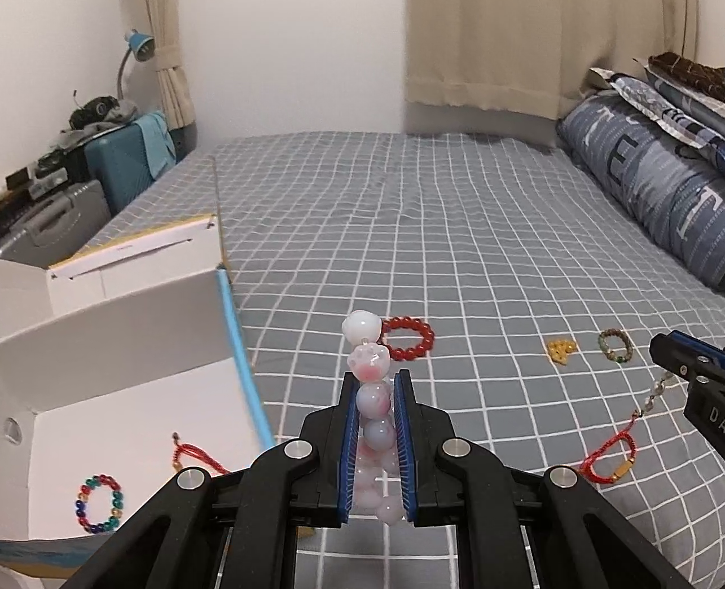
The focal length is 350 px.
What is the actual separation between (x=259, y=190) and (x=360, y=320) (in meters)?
0.861

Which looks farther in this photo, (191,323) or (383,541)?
(191,323)

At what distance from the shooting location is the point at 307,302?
0.476 m

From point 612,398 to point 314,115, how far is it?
1.241 meters

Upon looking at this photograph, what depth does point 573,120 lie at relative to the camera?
0.940 meters

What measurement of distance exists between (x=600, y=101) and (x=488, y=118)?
43.3 centimetres

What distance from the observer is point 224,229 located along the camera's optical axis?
70.6cm

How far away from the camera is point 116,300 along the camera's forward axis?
0.927 ft

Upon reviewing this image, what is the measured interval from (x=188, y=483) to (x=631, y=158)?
106.4 cm

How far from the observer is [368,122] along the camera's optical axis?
3.796ft

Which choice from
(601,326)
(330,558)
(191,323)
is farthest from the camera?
(601,326)

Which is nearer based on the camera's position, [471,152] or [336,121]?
[471,152]

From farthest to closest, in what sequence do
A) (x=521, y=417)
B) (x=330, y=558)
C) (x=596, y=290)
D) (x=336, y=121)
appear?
(x=336, y=121), (x=596, y=290), (x=521, y=417), (x=330, y=558)

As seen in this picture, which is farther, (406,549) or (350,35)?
(350,35)

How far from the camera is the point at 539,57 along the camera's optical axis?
812mm

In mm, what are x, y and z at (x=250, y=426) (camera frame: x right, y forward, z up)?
(-112, 312, -129)

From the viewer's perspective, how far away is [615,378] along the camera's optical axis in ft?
1.082

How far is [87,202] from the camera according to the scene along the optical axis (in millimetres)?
753

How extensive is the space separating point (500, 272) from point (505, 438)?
31.5cm

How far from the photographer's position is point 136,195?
3.140 feet

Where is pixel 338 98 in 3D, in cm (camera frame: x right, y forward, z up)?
(-9.3, 111.0, 70.7)

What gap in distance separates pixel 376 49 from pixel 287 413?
3.864ft

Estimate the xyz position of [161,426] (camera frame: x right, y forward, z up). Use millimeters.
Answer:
(-214, 302, -138)
